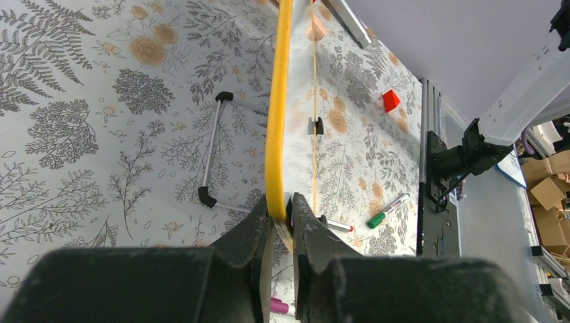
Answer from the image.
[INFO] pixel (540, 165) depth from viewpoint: 2759 millimeters
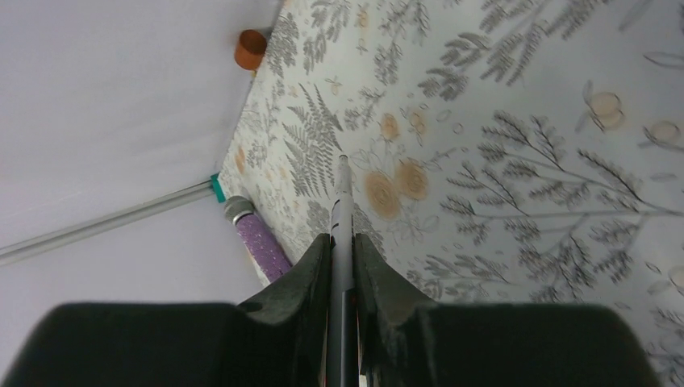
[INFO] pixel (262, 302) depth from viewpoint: 76 millimeters
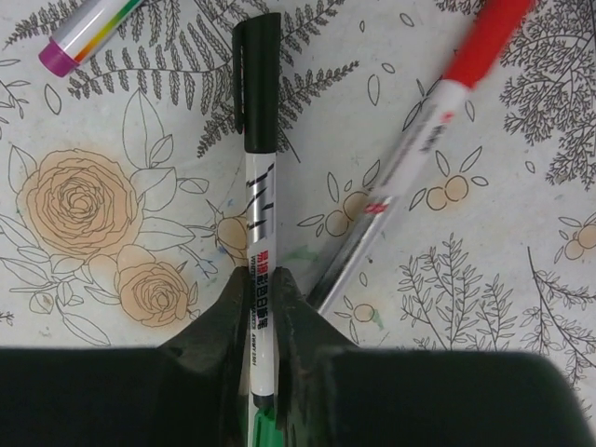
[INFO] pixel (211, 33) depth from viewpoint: 126 millimeters
